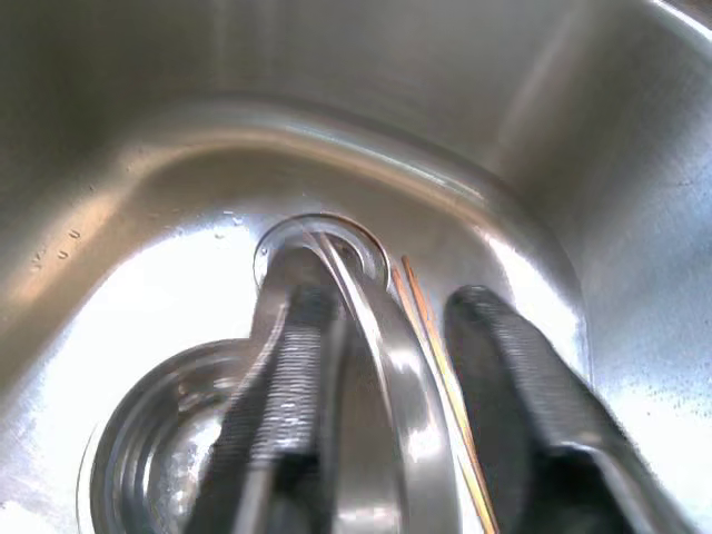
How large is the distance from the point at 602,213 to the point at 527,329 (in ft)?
0.83

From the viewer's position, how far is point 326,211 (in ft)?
1.24

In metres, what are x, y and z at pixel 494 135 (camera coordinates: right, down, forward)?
(0.102, -0.092, 0.331)

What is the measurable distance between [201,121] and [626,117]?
0.31 meters

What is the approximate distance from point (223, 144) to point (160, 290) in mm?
138

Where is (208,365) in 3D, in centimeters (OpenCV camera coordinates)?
(-9.4, 6.7, 28.7)

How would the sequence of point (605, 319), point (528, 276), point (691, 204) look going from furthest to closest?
point (528, 276) > point (605, 319) > point (691, 204)

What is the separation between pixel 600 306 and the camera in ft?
0.97

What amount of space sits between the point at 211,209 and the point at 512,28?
9.79 inches

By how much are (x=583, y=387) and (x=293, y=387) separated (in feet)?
0.14

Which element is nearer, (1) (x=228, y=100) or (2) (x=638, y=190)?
(2) (x=638, y=190)

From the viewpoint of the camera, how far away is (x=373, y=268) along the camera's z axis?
14.17 inches

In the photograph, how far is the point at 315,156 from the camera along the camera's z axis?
0.39 m

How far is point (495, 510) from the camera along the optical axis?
72 mm

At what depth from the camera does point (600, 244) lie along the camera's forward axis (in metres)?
0.29

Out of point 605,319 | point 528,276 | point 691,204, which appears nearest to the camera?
point 691,204

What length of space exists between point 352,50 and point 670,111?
0.20 m

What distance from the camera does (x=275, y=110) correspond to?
0.38 meters

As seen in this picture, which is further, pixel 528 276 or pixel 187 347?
pixel 528 276

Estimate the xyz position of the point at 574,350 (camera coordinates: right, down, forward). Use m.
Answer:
(0.149, 0.062, 0.306)

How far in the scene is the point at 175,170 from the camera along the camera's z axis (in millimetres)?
362

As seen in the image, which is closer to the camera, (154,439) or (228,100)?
(154,439)

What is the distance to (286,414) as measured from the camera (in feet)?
0.20
